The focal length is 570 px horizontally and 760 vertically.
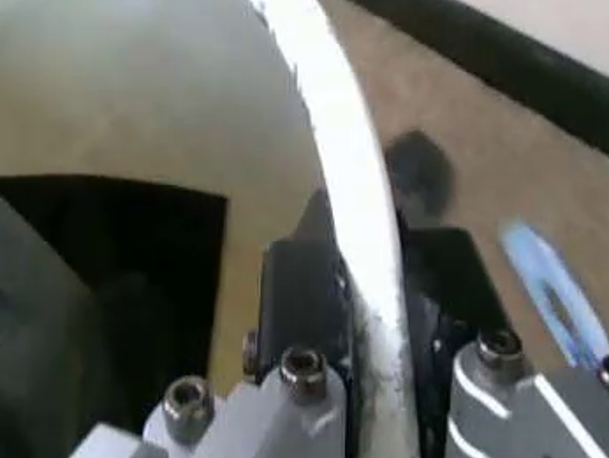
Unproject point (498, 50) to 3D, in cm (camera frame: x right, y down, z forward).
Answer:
(13.9, -9.6, 41.0)

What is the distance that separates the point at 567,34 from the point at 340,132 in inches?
11.77

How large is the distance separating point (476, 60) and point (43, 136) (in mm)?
331

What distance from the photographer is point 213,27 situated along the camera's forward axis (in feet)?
0.510

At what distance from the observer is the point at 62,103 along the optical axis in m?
0.198

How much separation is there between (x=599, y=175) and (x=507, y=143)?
63 millimetres

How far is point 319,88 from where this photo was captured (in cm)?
12.1

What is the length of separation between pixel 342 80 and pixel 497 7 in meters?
0.316

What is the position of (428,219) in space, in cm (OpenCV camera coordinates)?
(8.9, -0.6, 41.6)

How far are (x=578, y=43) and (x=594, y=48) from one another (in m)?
0.011

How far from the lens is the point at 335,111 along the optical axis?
0.387ft

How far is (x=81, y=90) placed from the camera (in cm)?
19.5

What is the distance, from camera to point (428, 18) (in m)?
0.455

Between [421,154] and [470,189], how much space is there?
0.147 feet

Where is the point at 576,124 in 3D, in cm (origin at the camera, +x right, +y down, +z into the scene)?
(18.5, -5.4, 39.2)

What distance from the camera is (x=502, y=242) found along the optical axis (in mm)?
393

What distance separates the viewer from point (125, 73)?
0.187m

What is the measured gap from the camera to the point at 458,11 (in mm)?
423
